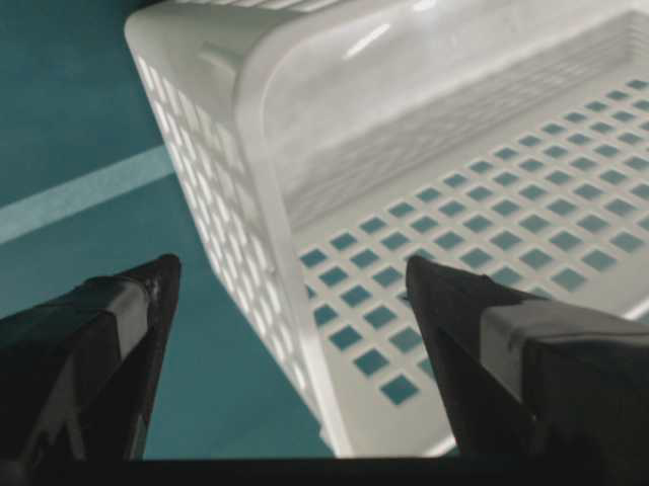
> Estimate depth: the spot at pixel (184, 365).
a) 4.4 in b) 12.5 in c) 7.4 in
b)
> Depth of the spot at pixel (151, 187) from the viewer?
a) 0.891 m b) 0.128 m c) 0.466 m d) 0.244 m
d)
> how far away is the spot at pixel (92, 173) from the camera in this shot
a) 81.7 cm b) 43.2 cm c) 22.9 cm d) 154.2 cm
c)
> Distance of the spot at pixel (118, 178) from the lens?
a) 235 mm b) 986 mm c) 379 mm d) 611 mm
a)
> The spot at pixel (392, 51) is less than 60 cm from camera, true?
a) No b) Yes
b)
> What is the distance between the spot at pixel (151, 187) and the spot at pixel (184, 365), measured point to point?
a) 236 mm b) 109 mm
b)
